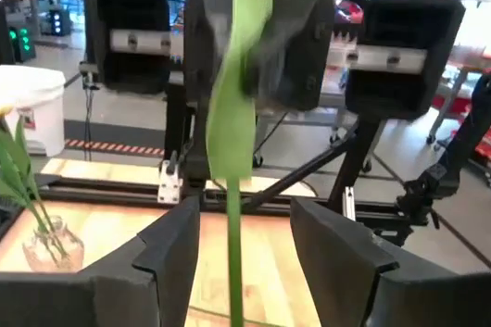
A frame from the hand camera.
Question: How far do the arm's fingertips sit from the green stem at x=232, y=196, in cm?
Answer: 0.9cm

